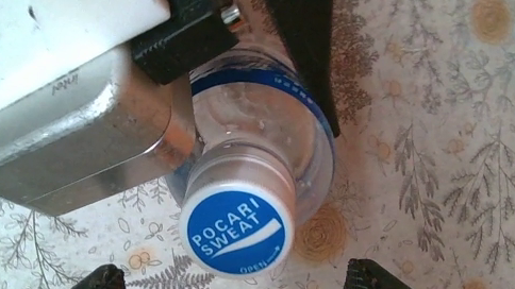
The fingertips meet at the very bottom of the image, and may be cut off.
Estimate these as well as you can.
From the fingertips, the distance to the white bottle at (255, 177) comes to 25 millimeters.
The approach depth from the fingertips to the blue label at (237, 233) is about 10 millimeters.
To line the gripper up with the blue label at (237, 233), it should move 0 millimeters right and 6 millimeters up.
